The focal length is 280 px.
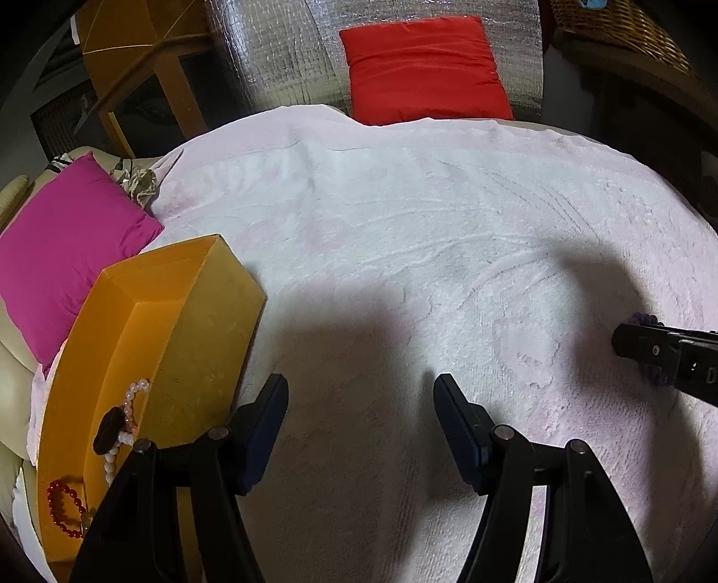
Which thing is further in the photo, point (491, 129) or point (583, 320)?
point (491, 129)

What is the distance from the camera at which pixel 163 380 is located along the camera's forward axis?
0.329 feet

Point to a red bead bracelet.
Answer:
[64,509]

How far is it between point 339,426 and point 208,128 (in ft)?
3.060

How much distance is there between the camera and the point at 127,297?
229mm

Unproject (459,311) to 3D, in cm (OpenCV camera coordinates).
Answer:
(5.9, 0.2, 15.3)

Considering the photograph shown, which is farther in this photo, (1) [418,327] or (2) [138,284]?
(2) [138,284]

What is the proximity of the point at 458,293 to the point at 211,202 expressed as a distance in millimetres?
432

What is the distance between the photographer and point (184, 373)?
114 mm

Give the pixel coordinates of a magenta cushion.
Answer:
[67, 242]

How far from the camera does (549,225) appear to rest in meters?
0.181

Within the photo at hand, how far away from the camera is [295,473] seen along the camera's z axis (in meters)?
0.121

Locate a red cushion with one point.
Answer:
[422,67]

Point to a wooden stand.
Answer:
[134,54]

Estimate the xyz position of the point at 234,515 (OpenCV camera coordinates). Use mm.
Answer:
(-28, 47, 44)

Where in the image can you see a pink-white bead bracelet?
(130, 406)

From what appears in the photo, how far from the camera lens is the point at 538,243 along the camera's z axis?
171 mm

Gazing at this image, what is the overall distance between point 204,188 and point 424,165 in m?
0.399

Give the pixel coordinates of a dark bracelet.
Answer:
(110, 432)

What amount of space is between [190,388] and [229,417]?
0.124ft

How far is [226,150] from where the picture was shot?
1.380 ft

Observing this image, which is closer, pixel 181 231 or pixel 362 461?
pixel 362 461

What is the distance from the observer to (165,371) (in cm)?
10.2
